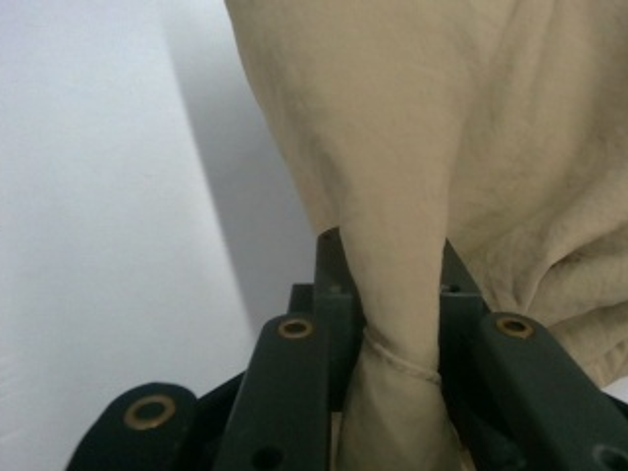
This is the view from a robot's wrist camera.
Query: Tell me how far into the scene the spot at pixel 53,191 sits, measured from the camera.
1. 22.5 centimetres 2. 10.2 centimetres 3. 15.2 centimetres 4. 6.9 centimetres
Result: 3
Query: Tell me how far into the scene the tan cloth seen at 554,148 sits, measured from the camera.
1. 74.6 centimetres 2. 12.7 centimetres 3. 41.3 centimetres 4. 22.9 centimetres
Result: 2
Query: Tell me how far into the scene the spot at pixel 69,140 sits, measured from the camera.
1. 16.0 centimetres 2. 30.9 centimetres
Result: 1
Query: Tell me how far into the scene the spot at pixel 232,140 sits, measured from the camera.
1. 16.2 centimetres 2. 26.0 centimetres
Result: 1
